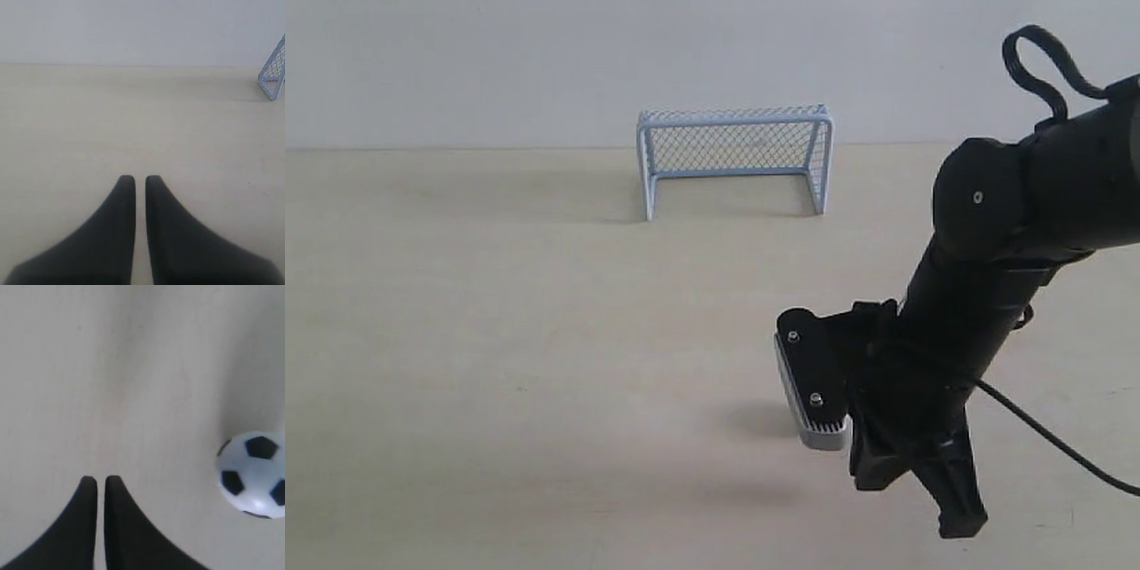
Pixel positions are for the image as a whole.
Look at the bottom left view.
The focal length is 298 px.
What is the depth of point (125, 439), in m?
0.142
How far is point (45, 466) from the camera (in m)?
0.145
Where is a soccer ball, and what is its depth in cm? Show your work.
Position in the image: (259, 474)
Edges: (257, 431), (257, 516)
Span in pixels = 516 - 431 = 85 px
Actual span ≈ 3.3 cm
Depth = focal length * actual span / span in pixels = 298 * 3.3 / 85 = 11.6 cm
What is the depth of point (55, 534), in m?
0.076
